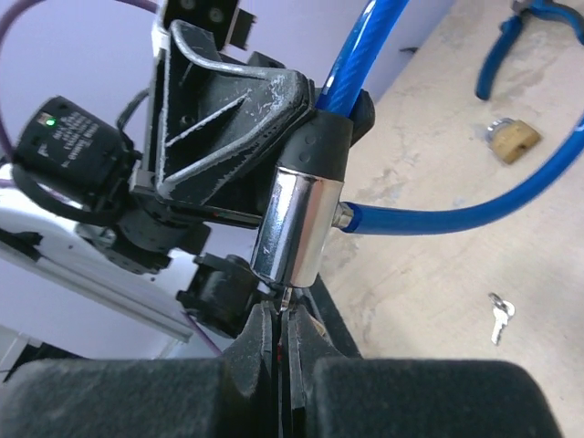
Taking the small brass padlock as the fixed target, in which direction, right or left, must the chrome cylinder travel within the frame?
right
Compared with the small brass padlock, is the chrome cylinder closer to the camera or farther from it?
closer
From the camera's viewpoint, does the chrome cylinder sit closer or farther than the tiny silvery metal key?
closer
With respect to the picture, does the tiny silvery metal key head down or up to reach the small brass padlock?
up
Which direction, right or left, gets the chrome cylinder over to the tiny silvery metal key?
right
